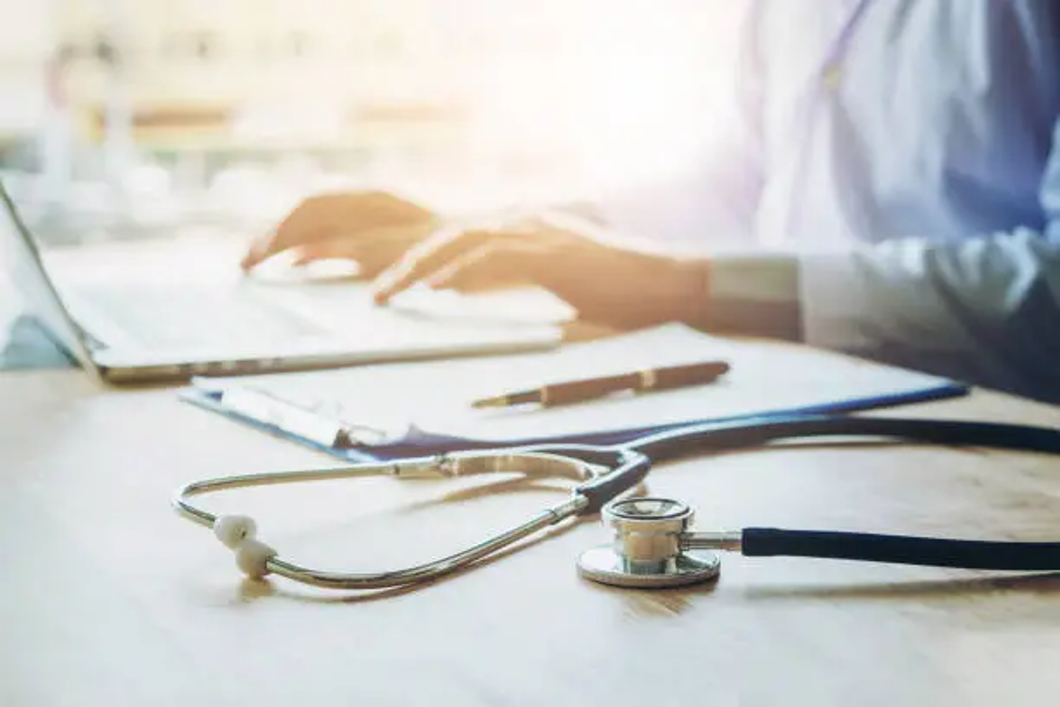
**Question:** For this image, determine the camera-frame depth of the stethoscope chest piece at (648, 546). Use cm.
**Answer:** 66.6

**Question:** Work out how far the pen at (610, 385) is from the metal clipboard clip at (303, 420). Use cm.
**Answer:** 15.0

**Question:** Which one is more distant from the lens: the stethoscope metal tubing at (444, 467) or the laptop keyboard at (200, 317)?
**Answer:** laptop keyboard

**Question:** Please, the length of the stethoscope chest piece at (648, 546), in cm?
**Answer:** 4.2

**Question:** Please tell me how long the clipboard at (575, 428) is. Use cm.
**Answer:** 32.4

